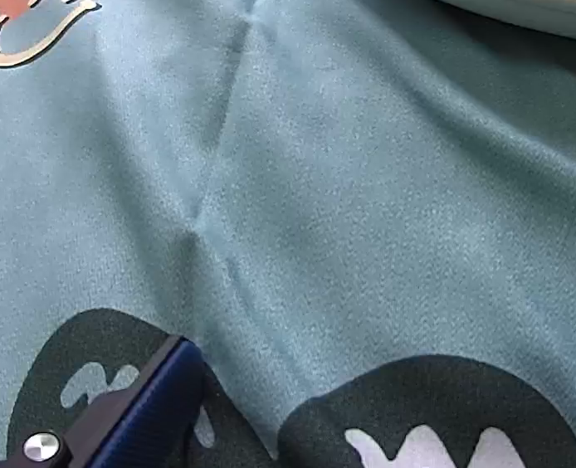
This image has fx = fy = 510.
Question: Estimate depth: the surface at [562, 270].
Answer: About 114 mm

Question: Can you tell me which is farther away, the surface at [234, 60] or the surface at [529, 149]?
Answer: The surface at [234, 60]

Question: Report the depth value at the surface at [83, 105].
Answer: About 177 mm

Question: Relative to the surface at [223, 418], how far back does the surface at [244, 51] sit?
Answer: About 64 mm

